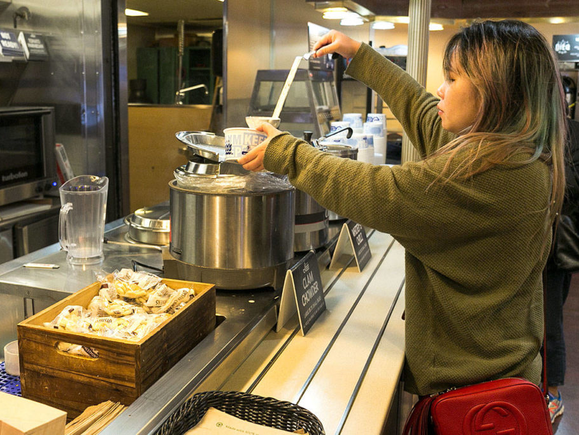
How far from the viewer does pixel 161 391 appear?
109 centimetres

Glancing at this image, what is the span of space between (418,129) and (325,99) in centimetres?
207

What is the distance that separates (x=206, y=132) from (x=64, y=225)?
0.48 m

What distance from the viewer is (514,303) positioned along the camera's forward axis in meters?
1.35

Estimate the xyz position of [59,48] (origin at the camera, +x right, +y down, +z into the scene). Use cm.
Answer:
(-152, -112, 402)

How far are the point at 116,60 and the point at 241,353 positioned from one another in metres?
3.25

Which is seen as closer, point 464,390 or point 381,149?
point 464,390

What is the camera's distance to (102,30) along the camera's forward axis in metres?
4.03

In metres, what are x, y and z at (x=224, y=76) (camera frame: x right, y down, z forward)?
(-0.41, -0.89, 3.86)

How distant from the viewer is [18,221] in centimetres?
344

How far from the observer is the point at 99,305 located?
4.18 feet

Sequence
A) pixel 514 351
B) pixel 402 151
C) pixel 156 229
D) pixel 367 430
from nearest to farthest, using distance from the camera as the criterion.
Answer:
1. pixel 367 430
2. pixel 514 351
3. pixel 156 229
4. pixel 402 151

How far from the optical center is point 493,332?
1355 millimetres

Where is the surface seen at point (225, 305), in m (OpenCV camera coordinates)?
(-0.16, 0.22, 1.52)

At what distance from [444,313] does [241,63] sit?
297 centimetres

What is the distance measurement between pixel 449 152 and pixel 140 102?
7209mm

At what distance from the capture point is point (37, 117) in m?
3.63

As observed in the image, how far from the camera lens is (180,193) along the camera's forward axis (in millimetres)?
1485

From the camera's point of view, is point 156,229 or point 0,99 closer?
point 156,229

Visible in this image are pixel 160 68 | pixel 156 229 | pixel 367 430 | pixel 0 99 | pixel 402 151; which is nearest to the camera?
pixel 367 430

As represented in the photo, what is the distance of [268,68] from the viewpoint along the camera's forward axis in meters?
4.45

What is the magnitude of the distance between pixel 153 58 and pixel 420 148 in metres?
7.12

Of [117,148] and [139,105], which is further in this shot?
[139,105]
